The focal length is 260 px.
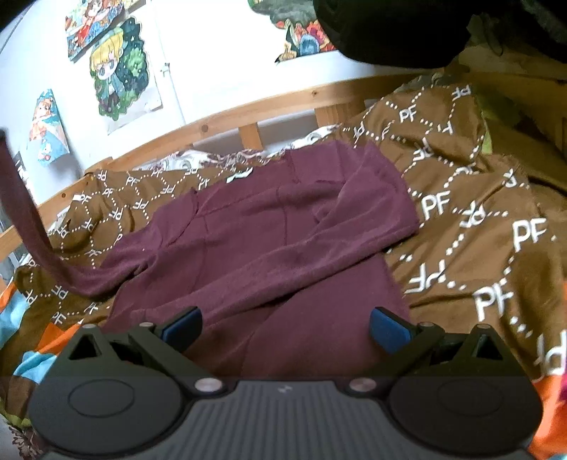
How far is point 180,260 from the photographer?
353mm

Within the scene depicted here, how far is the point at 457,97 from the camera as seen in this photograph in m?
0.269

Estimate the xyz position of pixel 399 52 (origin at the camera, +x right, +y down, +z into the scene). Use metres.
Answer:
(0.167, -0.285, 0.284)

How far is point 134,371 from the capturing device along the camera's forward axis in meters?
0.054

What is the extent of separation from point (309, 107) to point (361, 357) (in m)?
0.557

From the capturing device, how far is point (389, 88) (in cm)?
49.4

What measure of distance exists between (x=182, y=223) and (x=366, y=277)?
1.171ft

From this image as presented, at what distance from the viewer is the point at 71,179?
0.800 m

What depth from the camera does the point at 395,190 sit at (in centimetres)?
27.3

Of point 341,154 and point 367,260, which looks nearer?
point 367,260

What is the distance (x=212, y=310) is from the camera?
0.240m

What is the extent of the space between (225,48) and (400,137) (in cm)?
53.6

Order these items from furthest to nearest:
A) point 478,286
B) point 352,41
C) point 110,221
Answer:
1. point 110,221
2. point 352,41
3. point 478,286

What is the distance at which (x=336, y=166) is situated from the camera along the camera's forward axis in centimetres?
37.4

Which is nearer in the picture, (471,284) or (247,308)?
(471,284)

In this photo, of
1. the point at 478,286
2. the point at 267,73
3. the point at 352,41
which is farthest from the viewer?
the point at 267,73

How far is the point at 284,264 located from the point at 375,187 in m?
0.137

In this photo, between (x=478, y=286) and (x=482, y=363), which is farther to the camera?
(x=478, y=286)

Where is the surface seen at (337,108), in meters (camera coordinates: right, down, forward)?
(0.118, -0.318, 0.542)

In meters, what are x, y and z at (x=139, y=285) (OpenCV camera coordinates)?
(-0.203, 0.056, 0.321)

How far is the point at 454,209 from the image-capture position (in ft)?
0.729

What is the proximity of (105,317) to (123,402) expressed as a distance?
332mm

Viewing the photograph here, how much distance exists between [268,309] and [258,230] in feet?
0.527
